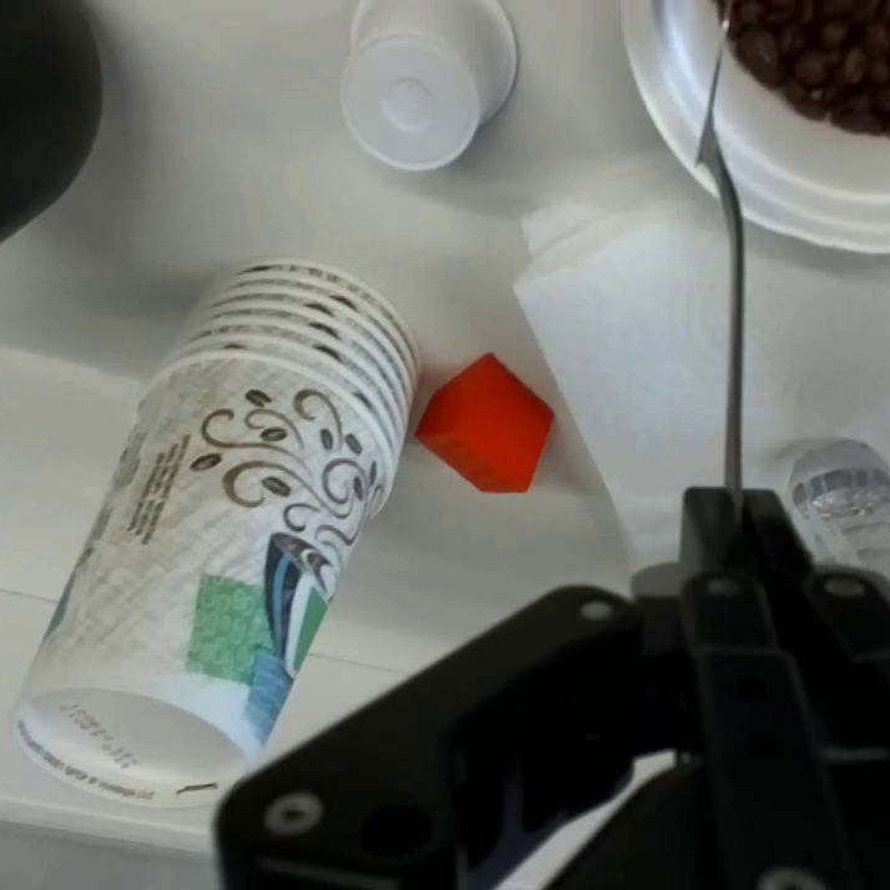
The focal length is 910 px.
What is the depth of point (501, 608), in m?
0.465
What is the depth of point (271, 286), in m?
0.319
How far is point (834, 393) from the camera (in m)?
0.350
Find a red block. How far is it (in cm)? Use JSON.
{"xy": [485, 424], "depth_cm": 34.6}
